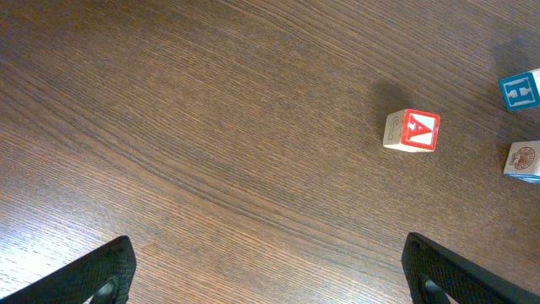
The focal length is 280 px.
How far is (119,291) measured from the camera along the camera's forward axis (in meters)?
0.09

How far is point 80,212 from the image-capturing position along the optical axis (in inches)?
8.95

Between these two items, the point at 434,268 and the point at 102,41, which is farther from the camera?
the point at 102,41

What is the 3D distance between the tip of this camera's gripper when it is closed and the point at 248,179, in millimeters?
145

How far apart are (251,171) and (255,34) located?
12.1cm

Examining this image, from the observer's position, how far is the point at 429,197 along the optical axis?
25.0 centimetres

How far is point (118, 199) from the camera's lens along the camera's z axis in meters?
0.23

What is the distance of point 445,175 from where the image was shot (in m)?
0.25

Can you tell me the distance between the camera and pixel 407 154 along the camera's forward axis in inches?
9.82

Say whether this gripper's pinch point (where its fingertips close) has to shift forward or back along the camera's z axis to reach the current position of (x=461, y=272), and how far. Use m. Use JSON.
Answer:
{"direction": "back", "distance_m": 0.026}

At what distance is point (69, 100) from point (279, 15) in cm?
19.6

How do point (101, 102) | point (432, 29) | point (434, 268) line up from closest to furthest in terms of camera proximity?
point (434, 268) → point (101, 102) → point (432, 29)

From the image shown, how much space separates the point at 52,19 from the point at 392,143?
0.31 metres

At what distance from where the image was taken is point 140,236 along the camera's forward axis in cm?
23.0

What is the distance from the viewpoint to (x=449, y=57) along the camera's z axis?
255mm

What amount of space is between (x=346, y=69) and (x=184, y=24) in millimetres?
149

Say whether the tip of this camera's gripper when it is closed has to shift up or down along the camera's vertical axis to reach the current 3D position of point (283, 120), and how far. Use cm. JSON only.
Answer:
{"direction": "up", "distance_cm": 6.2}

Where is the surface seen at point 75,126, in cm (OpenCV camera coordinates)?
(-16.5, -2.2, 22.9)

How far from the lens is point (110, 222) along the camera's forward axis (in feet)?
0.75

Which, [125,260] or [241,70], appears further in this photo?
[241,70]

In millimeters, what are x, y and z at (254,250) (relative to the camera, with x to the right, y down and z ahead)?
(-14, 84, 237)

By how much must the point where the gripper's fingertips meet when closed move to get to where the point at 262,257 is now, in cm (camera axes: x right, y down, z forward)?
(-0.6, 5.8, 14.2)

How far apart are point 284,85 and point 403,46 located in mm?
118

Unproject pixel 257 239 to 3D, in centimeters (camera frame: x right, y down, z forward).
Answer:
(-1.1, 7.5, 23.8)

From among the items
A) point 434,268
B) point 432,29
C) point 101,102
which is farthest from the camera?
point 432,29

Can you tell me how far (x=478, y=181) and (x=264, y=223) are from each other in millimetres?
203

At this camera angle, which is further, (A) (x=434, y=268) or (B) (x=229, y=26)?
(B) (x=229, y=26)
